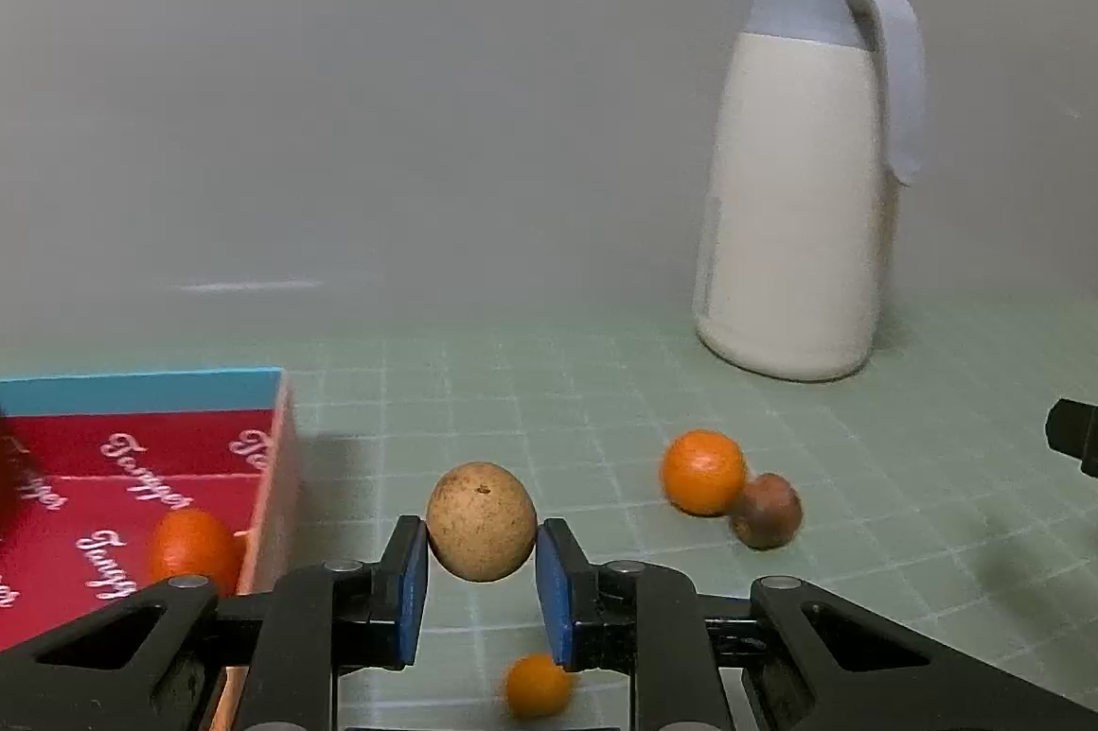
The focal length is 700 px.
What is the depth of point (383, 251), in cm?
49.4
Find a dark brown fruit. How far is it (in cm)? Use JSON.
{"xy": [765, 516], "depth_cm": 26.8}
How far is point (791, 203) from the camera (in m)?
0.37
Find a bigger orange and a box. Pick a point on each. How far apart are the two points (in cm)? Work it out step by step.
Bigger orange: pixel (701, 474), depth ~ 28.9 cm
Box: pixel (12, 525), depth ~ 27.3 cm
Difference across the image ~ 31.9 cm
Depth difference = 28.9 - 27.3 = 1.6 cm
Straight-line distance = sqrt(difference across the image**2 + depth difference**2) = sqrt(31.9**2 + 1.6**2) = 31.9 cm
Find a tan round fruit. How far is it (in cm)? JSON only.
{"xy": [481, 516], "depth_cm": 13.3}
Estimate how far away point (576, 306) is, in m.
0.52
